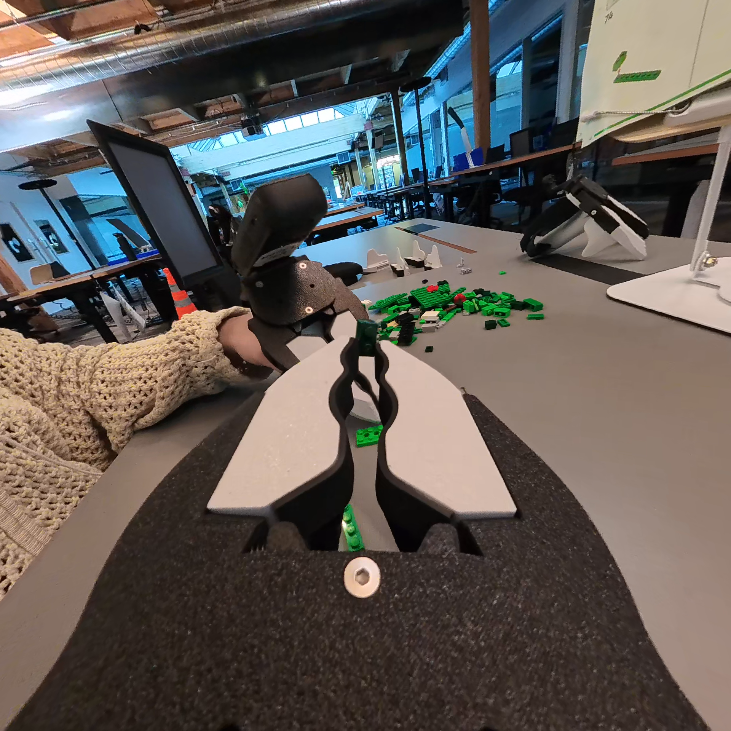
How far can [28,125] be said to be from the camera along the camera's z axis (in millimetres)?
3920

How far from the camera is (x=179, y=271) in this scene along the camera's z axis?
67.7 cm

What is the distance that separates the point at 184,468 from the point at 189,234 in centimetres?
86.9

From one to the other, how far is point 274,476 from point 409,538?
0.12 m

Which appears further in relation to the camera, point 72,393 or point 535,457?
point 72,393

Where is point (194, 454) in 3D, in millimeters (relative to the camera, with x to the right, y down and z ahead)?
(-41, 22, 74)

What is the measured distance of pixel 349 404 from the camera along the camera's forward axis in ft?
0.35

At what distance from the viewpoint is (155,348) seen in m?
0.32

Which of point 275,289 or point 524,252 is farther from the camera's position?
point 524,252

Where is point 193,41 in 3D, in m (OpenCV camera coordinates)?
(-1.957, -3.690, 3.491)

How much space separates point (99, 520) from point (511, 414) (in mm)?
315

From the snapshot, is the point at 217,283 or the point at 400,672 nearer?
the point at 400,672

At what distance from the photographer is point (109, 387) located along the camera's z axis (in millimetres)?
306

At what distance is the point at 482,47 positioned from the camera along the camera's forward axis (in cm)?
407.1

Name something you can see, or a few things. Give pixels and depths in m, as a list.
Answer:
- grey table [594,395]: 0.226 m
- white stand [672,293]: 0.318 m
- instruction booklet [653,60]: 0.258 m
- small dark green brick [365,335]: 0.139 m

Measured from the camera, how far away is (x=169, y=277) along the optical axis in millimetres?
2220

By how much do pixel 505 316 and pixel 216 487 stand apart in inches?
14.33

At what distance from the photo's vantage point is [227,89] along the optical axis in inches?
163.31
